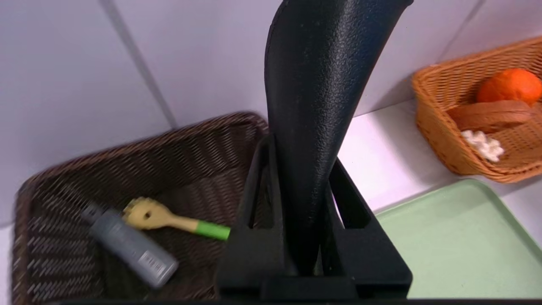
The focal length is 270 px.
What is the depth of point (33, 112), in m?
0.257
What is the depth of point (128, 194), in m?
0.379
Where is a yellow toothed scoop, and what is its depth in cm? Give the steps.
Position in the image: (147, 215)
Endpoints: (123, 210), (214, 223)
Apparent size = sqrt((214 - 123)^2 + (223 - 210)^2) = 92 px
Actual size: about 12.7 cm
Depth = focal length * actual size / apparent size = 270 * 12.7 / 92 = 37.3 cm
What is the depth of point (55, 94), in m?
0.249
